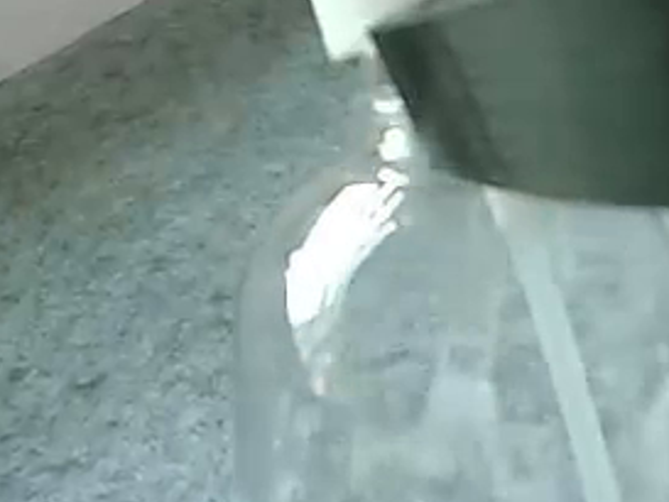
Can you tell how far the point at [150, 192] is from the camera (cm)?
40.1
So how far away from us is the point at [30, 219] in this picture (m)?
0.401
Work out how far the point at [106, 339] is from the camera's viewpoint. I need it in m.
0.337
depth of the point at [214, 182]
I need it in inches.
15.7
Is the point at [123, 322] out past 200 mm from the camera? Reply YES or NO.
YES.
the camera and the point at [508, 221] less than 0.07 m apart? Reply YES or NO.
NO.
